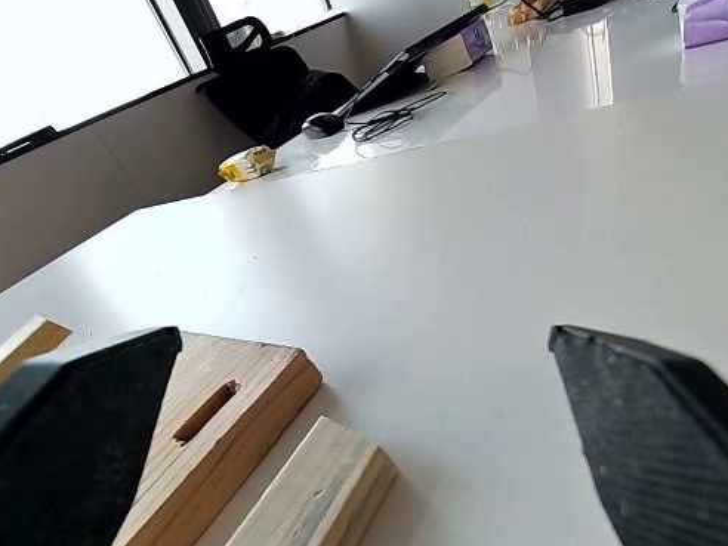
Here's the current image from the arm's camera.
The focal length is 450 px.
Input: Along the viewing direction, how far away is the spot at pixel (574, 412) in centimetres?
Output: 8.5
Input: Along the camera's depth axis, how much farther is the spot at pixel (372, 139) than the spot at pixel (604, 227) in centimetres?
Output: 44.7
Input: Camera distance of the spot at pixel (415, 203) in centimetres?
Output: 41.1
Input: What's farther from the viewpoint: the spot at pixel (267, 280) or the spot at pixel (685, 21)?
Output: spot at pixel (685, 21)
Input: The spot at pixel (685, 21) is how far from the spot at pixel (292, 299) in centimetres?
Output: 49.6
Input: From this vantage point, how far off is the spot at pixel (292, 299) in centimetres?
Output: 33.9
